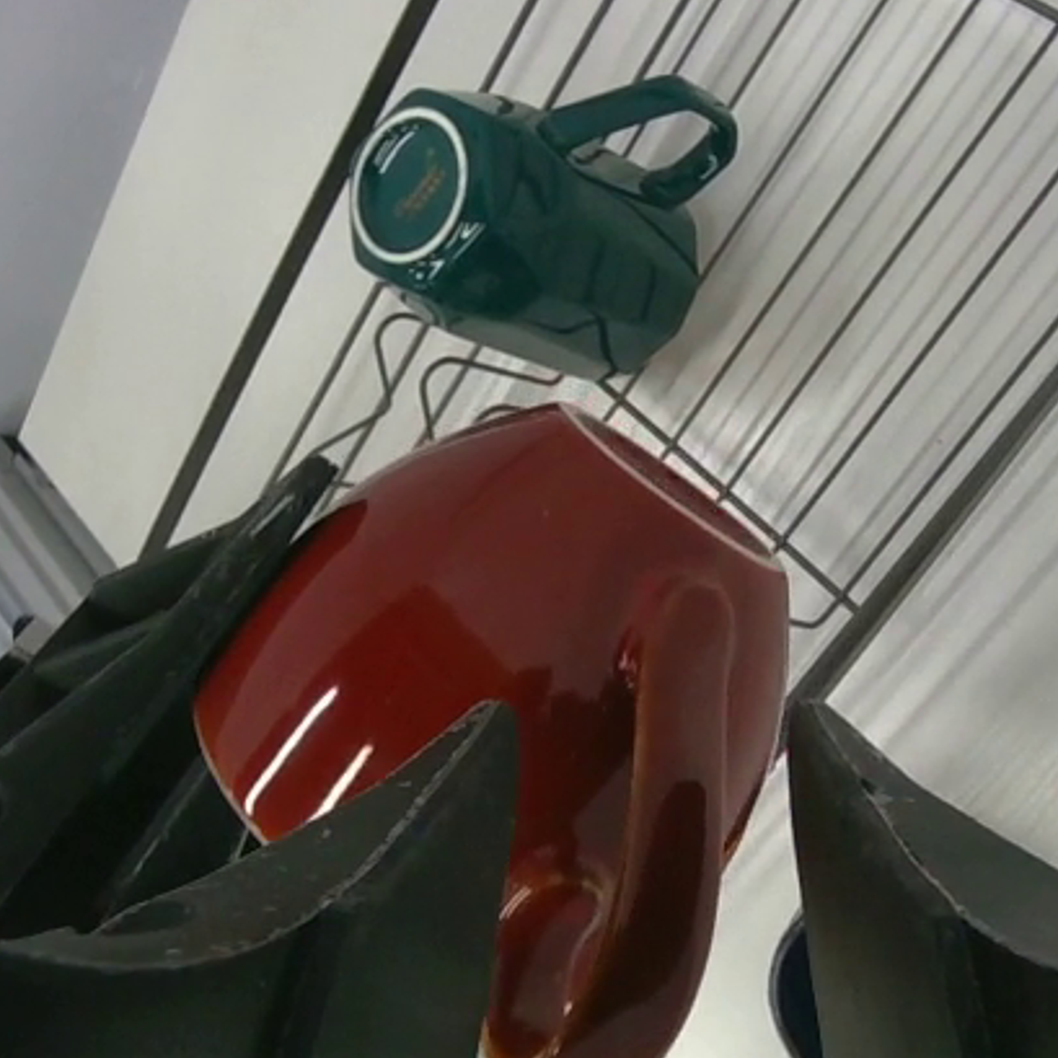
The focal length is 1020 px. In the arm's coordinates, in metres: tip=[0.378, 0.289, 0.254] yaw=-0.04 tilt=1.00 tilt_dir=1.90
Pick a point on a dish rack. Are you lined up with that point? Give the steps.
Dish rack: at (989, 138)
Where the gripper would land if lowered vertically: (652, 717)
Error right in the picture ≈ 0.006 m
Error up in the picture ≈ 0.179 m
Picture right, in the arm's axes = (cos(yaw), sin(yaw)) = (cos(-0.04), sin(-0.04)) = (0.999, -0.040)
Picture up, in the arm's axes = (-sin(yaw), cos(yaw)) = (0.040, 0.999)
Move = error right × picture right + error up × picture up = 0.006 × (0.999, -0.040) + 0.179 × (0.040, 0.999) = (0.013, 0.179) m
New position = tip + move = (0.378, 0.289) + (0.013, 0.179) = (0.391, 0.468) m
Length of the move = √(0.013² + 0.179²) = 0.179 m
Lined up (within 0.02 m)? 0.179 ≥ 0.02, so no
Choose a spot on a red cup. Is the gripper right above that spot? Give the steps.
Red cup: at (529, 565)
Where the gripper would land if lowered vertically: (652, 717)
Error right in the picture ≈ -0.026 m
Error up in the picture ≈ 0.023 m
Picture right, in the arm's axes = (cos(yaw), sin(yaw)) = (cos(-0.04), sin(-0.04)) = (0.999, -0.040)
Picture up, in the arm's axes = (-sin(yaw), cos(yaw)) = (0.040, 0.999)
Move = error right × picture right + error up × picture up = -0.026 × (0.999, -0.040) + 0.023 × (0.040, 0.999) = (-0.025, 0.024) m
New position = tip + move = (0.378, 0.289) + (-0.025, 0.024) = (0.353, 0.313) m
Length of the move = √((-0.025)² + 0.024²) = 0.035 m
Lined up (within 0.02 m)? 0.035 ≥ 0.02, so no
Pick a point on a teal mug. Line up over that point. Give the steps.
Teal mug: at (523, 236)
Where the gripper would land if lowered vertically: (652, 717)
Error right in the picture ≈ -0.113 m
Error up in the picture ≈ 0.129 m
Picture right, in the arm's axes = (cos(yaw), sin(yaw)) = (cos(-0.04), sin(-0.04)) = (0.999, -0.040)
Picture up, in the arm's axes = (-sin(yaw), cos(yaw)) = (0.040, 0.999)
Move = error right × picture right + error up × picture up = -0.113 × (0.999, -0.040) + 0.129 × (0.040, 0.999) = (-0.108, 0.133) m
New position = tip + move = (0.378, 0.289) + (-0.108, 0.133) = (0.270, 0.422) m
Length of the move = √((-0.108)² + 0.133²) = 0.171 m
Already lined up (within 0.02 m)? 0.171 ≥ 0.02, so no
